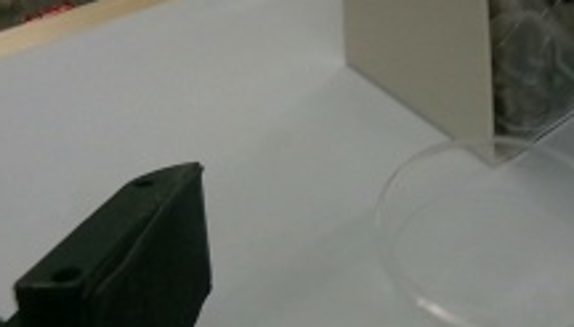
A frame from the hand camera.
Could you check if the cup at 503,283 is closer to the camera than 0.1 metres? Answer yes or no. No.
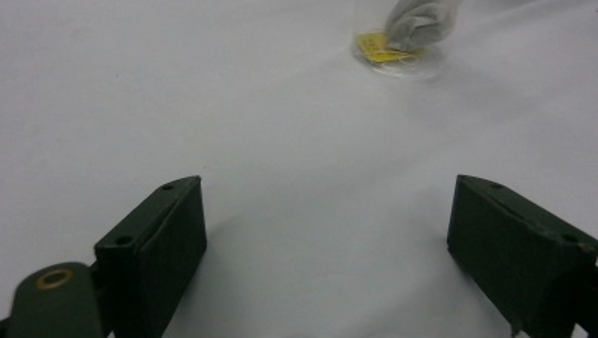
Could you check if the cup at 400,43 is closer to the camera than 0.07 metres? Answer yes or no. No.
